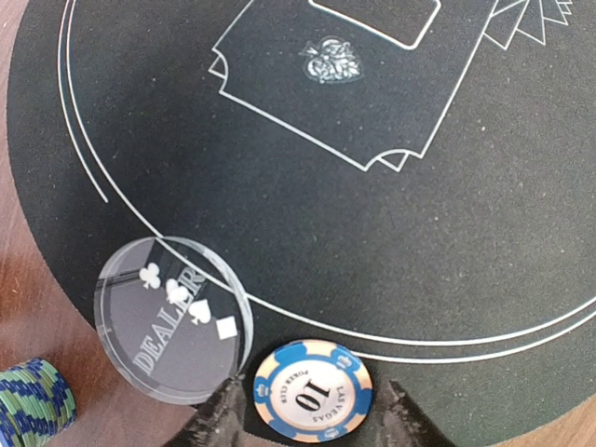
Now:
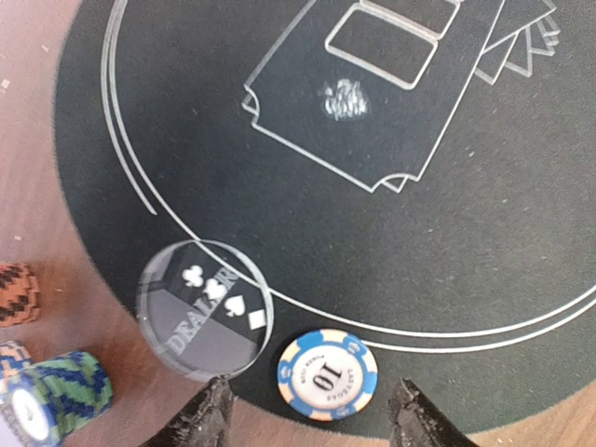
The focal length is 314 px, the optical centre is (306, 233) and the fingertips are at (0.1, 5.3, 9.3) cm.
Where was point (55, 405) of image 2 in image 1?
[9, 424]
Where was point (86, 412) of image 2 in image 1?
[47, 428]
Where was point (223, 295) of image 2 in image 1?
[188, 301]
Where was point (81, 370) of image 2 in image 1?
[39, 381]
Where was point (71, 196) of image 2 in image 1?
[21, 185]
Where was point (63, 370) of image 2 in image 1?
[19, 382]
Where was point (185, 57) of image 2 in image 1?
[146, 19]
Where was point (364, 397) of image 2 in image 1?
[357, 417]
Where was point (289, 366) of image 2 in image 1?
[266, 384]
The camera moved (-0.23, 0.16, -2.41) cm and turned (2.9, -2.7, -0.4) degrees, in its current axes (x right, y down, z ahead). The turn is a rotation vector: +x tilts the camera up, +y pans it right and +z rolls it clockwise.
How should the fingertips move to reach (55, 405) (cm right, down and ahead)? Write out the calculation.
Same point in image 1: (9, 424)
Lens distortion: too large to triangulate
Depth ≈ 9.4 cm
Right of the camera ≈ -11.2 cm
Down from the camera ≈ 7.7 cm
From the fingertips = (right, down, depth) - fingertips = (-11.2, 7.7, 9.4) - (0.1, 5.3, 9.3) = (-11.3, 2.4, 0.1) cm
Would the fingertips close on that exact spot? no
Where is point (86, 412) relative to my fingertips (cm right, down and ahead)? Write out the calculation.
Same point in image 1: (47, 428)
Lens distortion: too large to triangulate
Depth ≈ 11.2 cm
Right of the camera ≈ -11.0 cm
Down from the camera ≈ 8.9 cm
From the fingertips = (right, down, depth) - fingertips = (-11.0, 8.9, 11.2) - (0.1, 5.3, 9.3) = (-11.1, 3.6, 1.9) cm
Would the fingertips close on that exact spot? no
